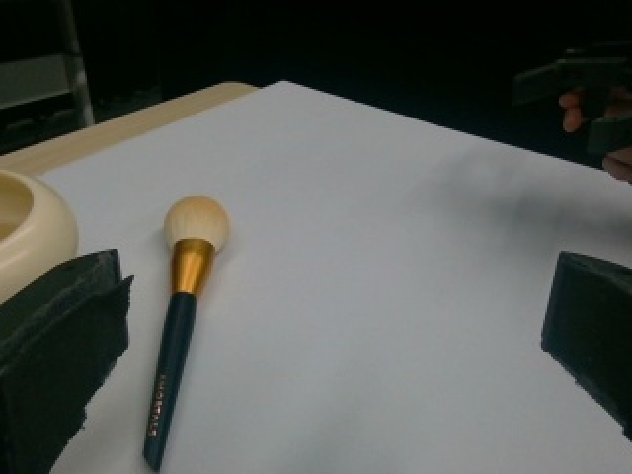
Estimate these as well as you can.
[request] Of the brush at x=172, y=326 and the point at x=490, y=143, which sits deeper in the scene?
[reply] the point at x=490, y=143
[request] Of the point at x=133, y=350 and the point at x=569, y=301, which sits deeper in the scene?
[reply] the point at x=133, y=350
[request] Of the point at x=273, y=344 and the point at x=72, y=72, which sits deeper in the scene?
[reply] the point at x=72, y=72
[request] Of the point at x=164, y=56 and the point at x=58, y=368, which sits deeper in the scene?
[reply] the point at x=164, y=56
